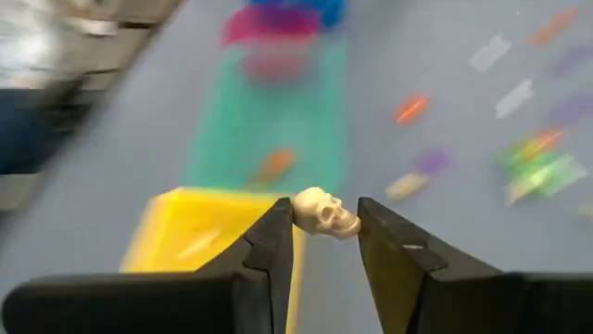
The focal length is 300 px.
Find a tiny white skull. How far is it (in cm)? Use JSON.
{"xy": [323, 215], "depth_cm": 10.2}
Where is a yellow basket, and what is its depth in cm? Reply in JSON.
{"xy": [200, 231], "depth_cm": 27.9}
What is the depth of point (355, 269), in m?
0.26
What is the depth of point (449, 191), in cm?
28.8
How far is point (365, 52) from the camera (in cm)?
40.9
